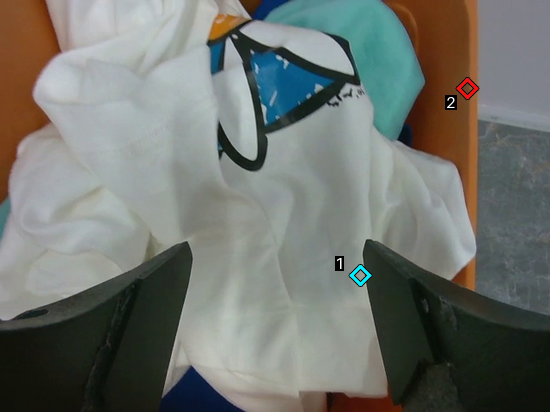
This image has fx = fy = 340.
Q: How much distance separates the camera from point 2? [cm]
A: 18.5
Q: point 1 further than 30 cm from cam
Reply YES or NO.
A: NO
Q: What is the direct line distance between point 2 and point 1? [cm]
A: 11.9
